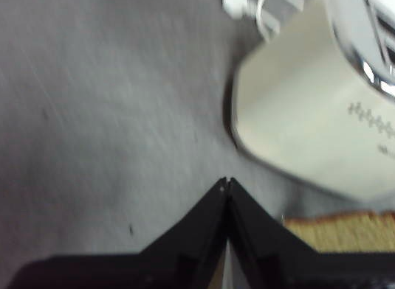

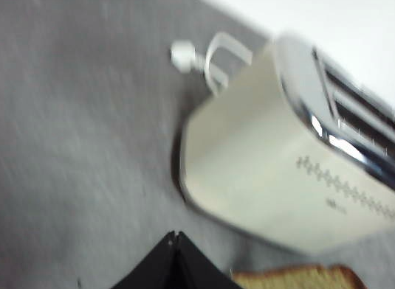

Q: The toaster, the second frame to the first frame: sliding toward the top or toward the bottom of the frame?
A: toward the top
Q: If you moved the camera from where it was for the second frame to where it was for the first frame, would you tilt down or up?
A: down
